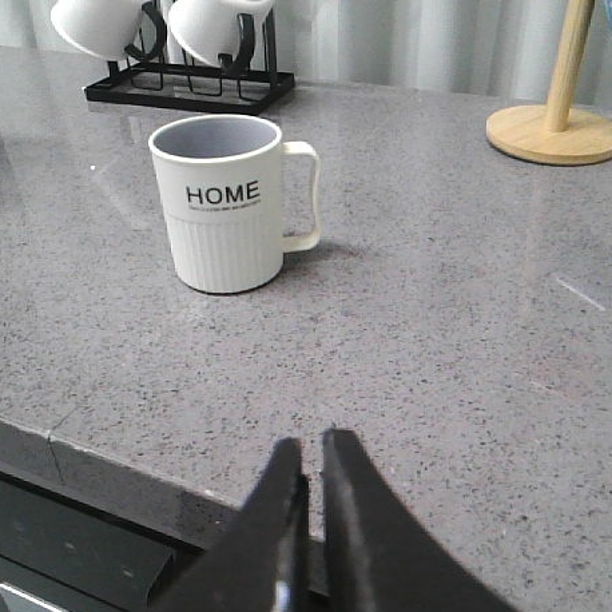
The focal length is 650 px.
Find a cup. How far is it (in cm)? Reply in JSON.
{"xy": [219, 161], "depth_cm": 35.1}
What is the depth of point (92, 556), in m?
0.41
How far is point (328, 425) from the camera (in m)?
0.32
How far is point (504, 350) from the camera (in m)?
0.36
